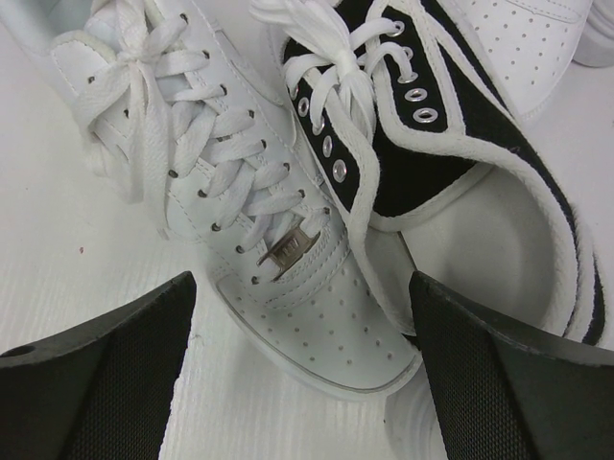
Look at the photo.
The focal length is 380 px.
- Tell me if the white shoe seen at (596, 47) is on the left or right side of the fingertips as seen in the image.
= right
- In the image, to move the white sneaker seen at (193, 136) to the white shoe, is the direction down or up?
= up
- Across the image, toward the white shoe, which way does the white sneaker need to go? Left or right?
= right
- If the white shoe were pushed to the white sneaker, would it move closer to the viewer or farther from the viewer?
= closer
